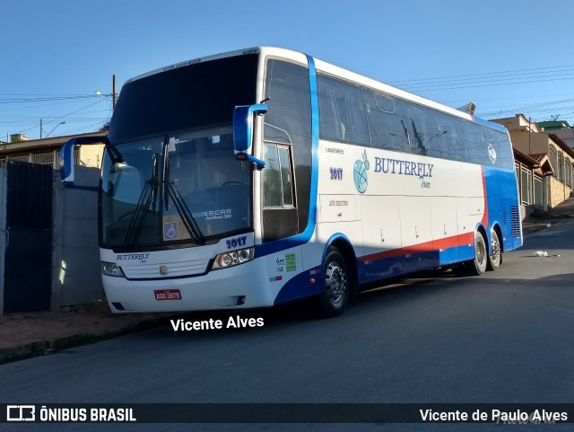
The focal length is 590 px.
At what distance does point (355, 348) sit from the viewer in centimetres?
736

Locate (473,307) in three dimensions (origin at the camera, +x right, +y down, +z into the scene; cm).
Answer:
(319, 157, 1013)

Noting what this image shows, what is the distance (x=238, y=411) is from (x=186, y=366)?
190 cm

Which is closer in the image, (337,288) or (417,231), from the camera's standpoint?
(337,288)

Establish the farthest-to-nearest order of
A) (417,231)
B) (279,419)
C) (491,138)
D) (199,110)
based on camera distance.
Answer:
(491,138) > (417,231) > (199,110) > (279,419)

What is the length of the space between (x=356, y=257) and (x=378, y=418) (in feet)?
17.6

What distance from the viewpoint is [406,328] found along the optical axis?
8570 mm

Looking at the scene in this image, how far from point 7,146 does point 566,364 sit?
3547 cm

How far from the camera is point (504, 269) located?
637 inches

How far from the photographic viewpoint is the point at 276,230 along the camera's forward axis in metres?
8.29

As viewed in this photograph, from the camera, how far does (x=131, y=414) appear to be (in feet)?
17.4

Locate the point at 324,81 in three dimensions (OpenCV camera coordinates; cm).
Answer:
(62, -224, 984)

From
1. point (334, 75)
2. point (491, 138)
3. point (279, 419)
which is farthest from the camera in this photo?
point (491, 138)

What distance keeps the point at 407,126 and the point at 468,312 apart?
453 cm

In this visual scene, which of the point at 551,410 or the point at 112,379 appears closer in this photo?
the point at 551,410

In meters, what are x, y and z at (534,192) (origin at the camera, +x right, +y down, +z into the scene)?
(17.74, -1.67, 42.22)

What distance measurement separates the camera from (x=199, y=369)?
6770 mm

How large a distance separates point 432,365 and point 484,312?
3.58 m

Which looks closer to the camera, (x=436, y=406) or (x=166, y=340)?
(x=436, y=406)

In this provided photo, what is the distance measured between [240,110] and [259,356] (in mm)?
3007

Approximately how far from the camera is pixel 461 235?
14547 mm

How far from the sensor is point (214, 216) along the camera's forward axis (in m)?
8.02

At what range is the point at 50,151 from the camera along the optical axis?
2689 centimetres
